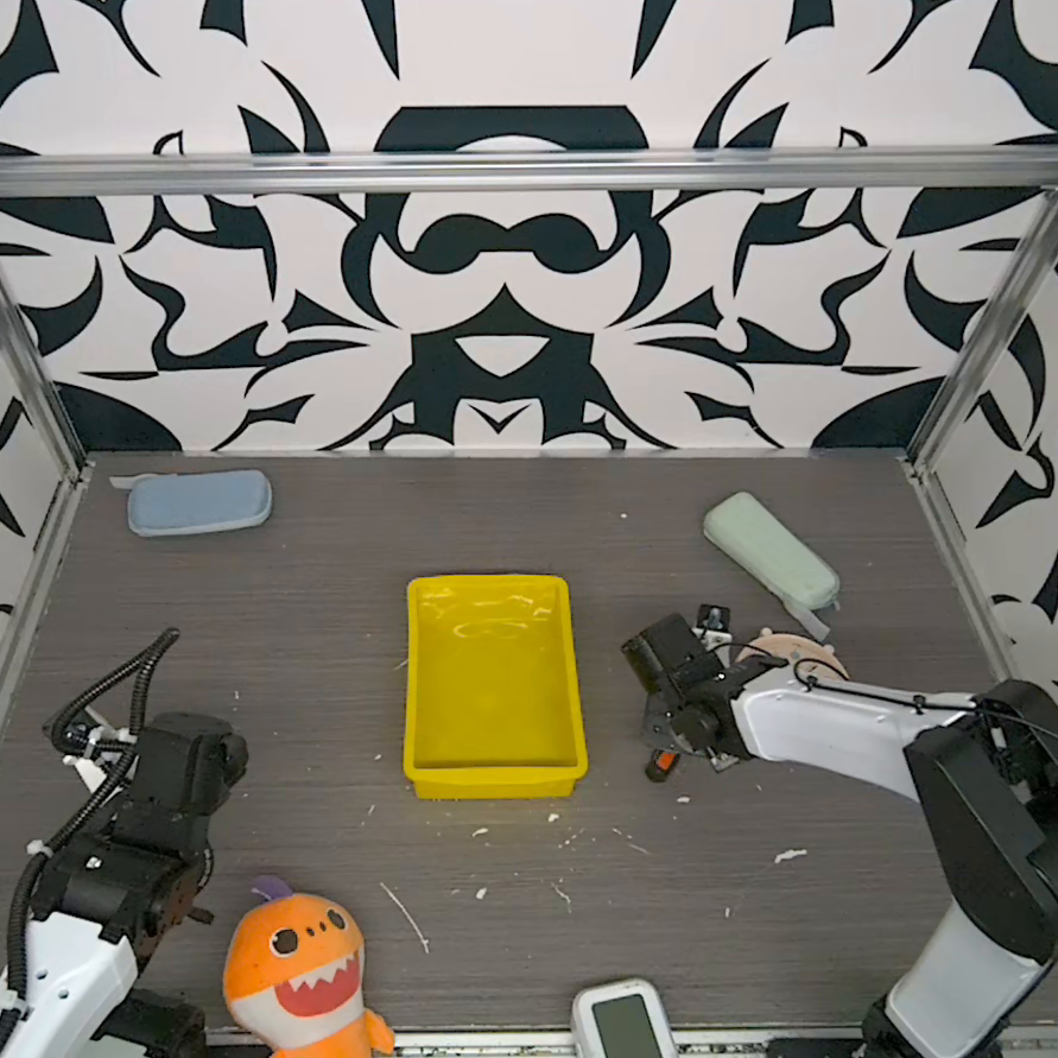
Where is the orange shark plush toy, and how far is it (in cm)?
(293, 970), 73.4 cm
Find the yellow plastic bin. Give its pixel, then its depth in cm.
(493, 705), 100.4 cm
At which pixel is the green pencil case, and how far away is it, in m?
(792, 572), 1.085 m
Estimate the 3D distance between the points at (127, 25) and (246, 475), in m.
0.52
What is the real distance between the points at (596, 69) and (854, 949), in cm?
87.8
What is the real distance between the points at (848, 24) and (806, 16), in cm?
5.0
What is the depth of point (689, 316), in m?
1.11
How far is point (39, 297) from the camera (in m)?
1.09
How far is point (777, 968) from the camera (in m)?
0.82
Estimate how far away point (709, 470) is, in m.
1.25
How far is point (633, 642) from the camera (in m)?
0.80
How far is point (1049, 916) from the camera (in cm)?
46.5
